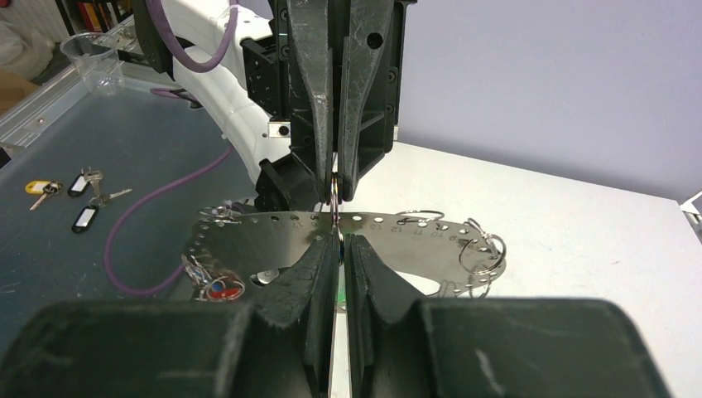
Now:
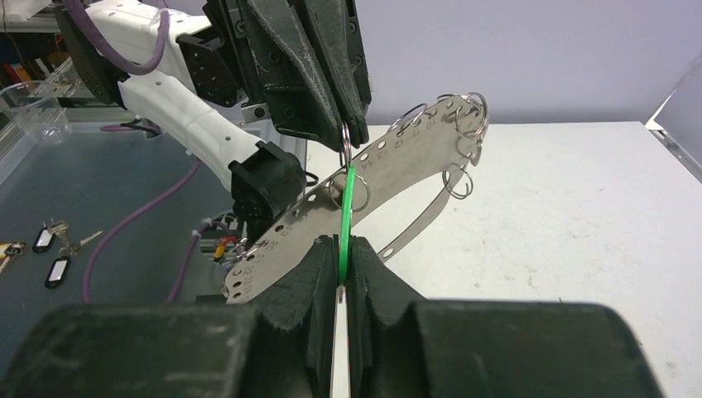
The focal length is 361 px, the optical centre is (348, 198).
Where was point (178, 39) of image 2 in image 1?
[242, 43]
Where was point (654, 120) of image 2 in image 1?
[691, 203]
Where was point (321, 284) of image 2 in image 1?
on the gripper
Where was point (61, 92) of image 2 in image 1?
[122, 45]
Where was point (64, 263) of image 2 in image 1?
[92, 212]
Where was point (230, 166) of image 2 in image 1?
[261, 163]
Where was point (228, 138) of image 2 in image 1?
[265, 135]
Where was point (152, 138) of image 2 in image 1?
[195, 110]
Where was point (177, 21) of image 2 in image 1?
[245, 21]
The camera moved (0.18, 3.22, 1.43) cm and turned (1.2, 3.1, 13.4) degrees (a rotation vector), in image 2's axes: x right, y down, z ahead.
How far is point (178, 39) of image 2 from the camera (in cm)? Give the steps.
Match in image 1: (242, 43)
Lens distortion: small
Corrected for the turn = (242, 43) rotated by (-1.2, -3.1, -13.4) degrees = (189, 80)
Disparity in y = 80 - 39 = 41 px
Pixels from centre = 80 - 198 = -118 px
Depth = (focal length * move down - pixels from centre * move ahead) / disparity = (361 * 3.22 - (-118) * 1.43) / 41 = (1162.42 - (-168.74)) / 41 = 1331.16 / 41 = 32.5 cm
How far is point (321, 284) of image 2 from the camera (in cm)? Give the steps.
Match in image 1: it moves with the camera, so can't triangulate
Estimated depth ~ 9.5 cm
